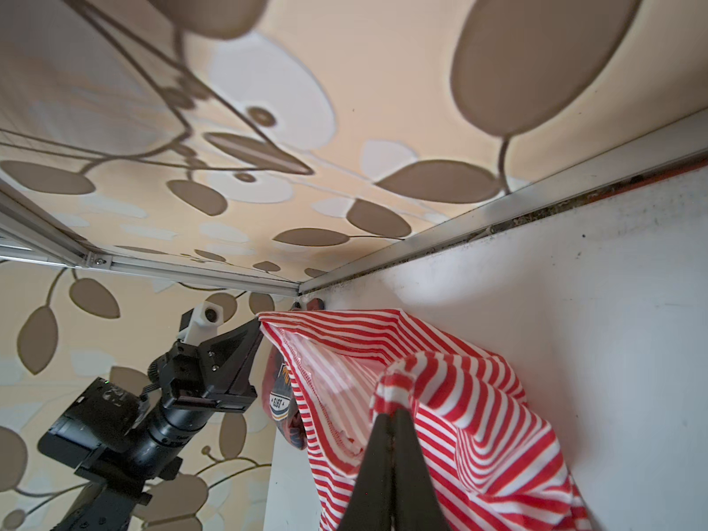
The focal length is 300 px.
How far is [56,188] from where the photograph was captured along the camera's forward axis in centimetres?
34.3

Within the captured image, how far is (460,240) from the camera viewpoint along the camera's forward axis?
0.272 meters

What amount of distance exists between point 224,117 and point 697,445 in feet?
0.928

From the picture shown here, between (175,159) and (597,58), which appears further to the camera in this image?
(175,159)

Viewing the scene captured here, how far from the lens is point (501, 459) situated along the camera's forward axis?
5.60 inches

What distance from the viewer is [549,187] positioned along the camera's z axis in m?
0.197

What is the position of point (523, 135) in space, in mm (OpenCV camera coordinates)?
(103, -74, 167)

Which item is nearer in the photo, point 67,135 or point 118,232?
point 67,135

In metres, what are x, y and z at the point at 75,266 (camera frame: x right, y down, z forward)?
(-0.548, 0.000, 0.672)

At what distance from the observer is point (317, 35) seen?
131mm

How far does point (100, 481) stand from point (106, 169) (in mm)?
328

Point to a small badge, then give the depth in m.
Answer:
[279, 402], 0.567 m

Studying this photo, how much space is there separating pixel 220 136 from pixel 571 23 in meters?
0.206

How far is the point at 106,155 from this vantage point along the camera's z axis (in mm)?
262

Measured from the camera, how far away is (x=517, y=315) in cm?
19.0

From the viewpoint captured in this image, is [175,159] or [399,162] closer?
[399,162]

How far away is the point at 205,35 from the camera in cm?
14.0

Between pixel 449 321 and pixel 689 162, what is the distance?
6.94 inches
